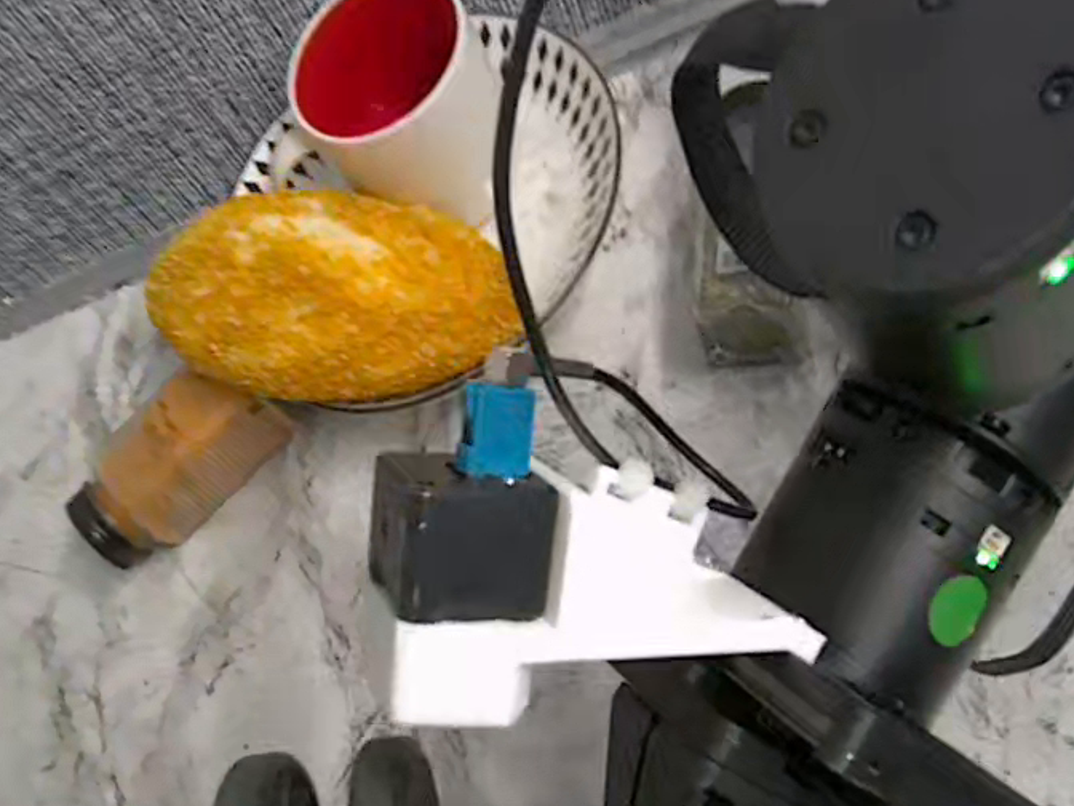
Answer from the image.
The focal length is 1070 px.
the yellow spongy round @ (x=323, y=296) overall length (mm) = 157
